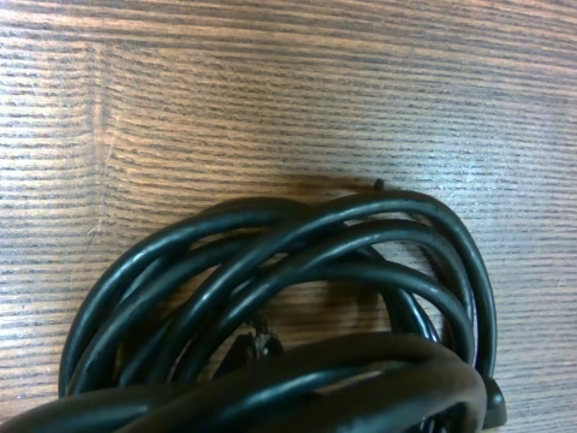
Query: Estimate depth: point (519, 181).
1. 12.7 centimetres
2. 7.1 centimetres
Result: 1
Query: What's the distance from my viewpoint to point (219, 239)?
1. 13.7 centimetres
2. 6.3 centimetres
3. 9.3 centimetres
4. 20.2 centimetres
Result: 3
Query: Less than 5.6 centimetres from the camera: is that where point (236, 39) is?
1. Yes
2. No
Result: 2
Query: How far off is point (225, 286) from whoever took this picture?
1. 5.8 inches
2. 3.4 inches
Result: 2
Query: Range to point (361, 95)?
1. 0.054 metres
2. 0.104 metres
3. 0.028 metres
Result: 2
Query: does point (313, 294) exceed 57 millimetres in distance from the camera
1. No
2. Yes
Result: 2
